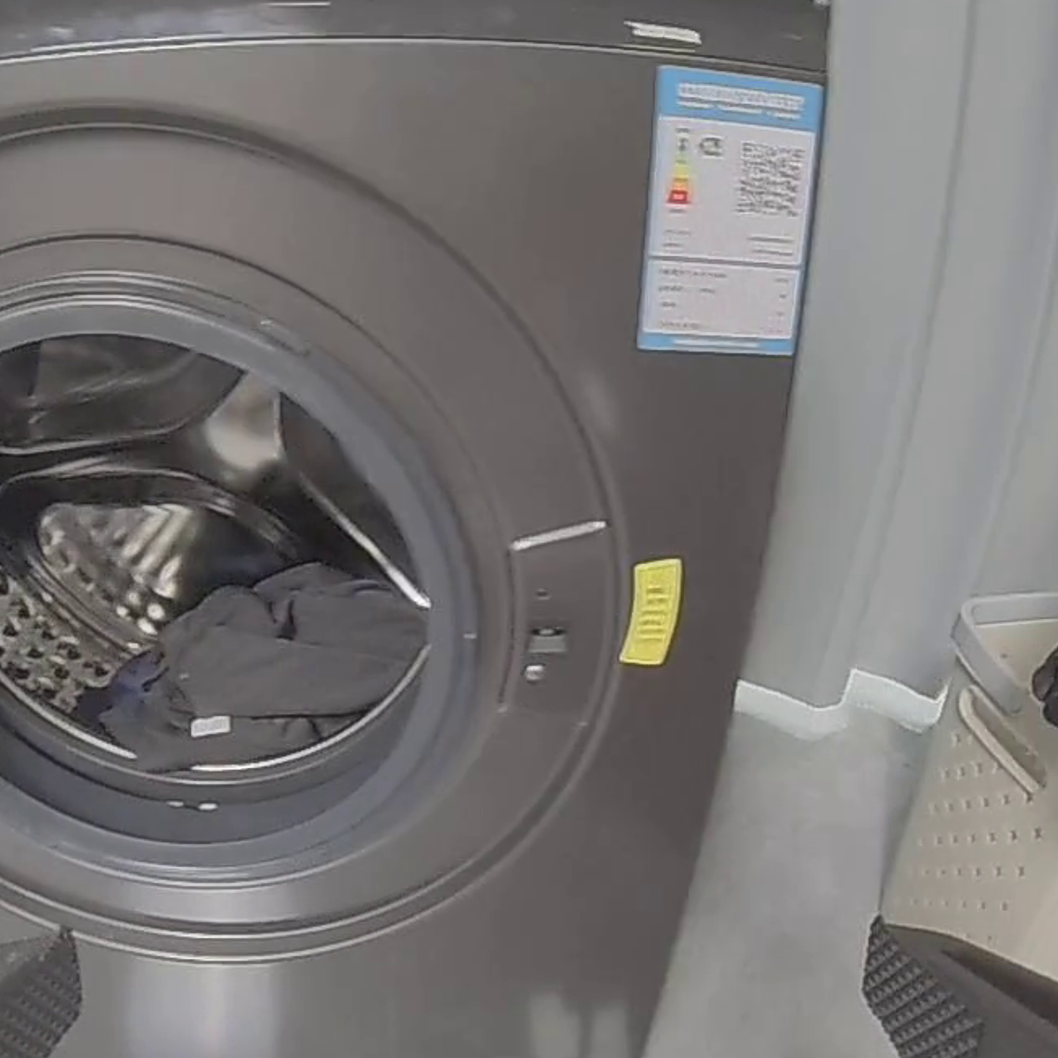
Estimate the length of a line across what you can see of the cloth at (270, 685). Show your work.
Real size ≈ 11.3 cm
Edge pixels: (213, 594), (308, 745)
Size in the image = √((308 - 213)² + (745 - 594)²) = 178 px
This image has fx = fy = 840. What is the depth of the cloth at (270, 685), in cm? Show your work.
Depth = focal length · real size / size in the image = 840 · 11.3 / 178 = 53.3 cm
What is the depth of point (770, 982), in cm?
69.3
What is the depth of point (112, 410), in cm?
63.5
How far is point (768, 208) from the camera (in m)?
0.304
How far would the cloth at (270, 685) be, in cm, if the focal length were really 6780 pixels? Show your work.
Depth = focal length · real size / size in the image = 6780 · 11.3 / 178 = 430.4 cm
